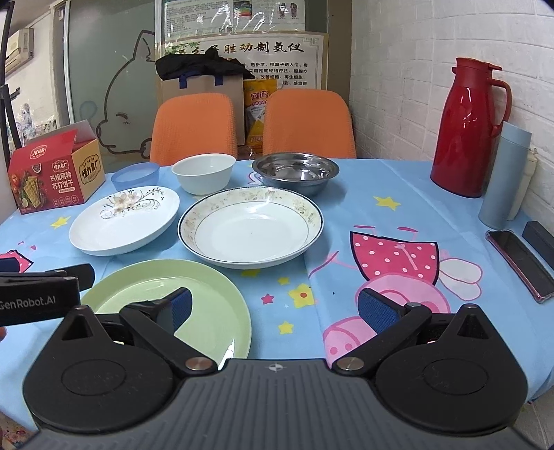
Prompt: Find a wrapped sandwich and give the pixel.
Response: I can't spot any wrapped sandwich.

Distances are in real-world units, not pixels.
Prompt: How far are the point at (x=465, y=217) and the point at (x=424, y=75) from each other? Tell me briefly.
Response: The distance is about 553 mm.

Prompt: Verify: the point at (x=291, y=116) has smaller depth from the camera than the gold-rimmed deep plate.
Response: No

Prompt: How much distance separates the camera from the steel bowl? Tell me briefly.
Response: Maybe 465 mm.

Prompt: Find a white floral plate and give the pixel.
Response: (x=121, y=222)

